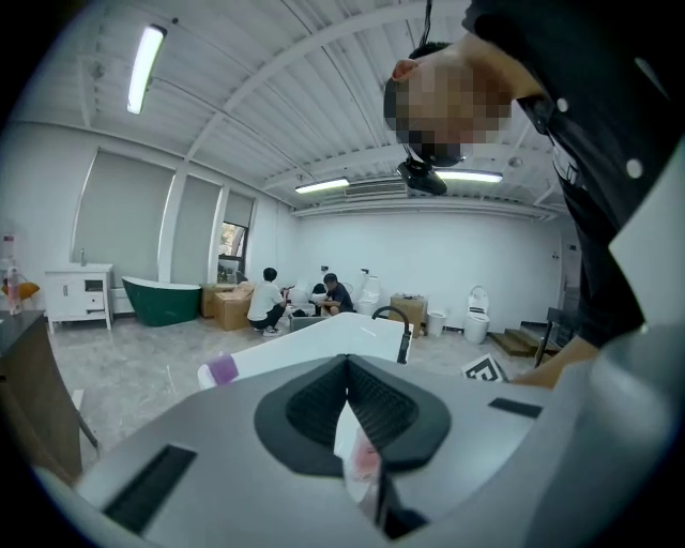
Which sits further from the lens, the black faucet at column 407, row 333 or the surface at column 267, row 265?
The surface at column 267, row 265 is further.
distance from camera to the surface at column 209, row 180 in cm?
It's roughly 240 centimeters from the lens.
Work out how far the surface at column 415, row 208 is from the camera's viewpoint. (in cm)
317 centimeters, roughly.
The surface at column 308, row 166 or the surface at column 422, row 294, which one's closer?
the surface at column 308, row 166
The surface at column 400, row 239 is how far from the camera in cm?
Looks like 342 centimeters.
